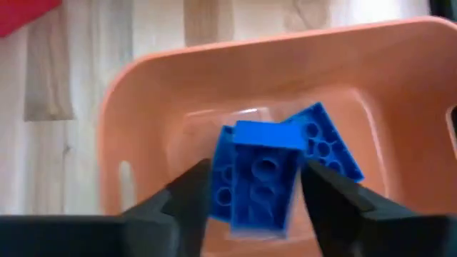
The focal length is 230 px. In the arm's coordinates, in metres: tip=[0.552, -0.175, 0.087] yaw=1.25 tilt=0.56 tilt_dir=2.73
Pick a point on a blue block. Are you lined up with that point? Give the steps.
Blue block: pixel (260, 183)
Spot straight below the gripper: (253, 169)
Gap right in the picture ≈ 0.003 m
Gap up in the picture ≈ -0.006 m
Picture right, in the arm's axes = (cos(yaw), sin(yaw)) = (cos(1.25), sin(1.25)) = (0.315, 0.949)
Picture up, in the arm's axes = (-sin(yaw), cos(yaw)) = (-0.949, 0.315)
Move = gap right × picture right + gap up × picture up = 0.003 × (0.315, 0.949) + (-0.006) × (-0.949, 0.315) = (0.007, 0.001) m
New position = tip + move = (0.552, -0.175) + (0.007, 0.001) = (0.559, -0.174) m
Distance to move = √(0.007² + 0.001²) = 0.007 m
Lined up (within 0.02 m)? 0.007 < 0.02, so yes
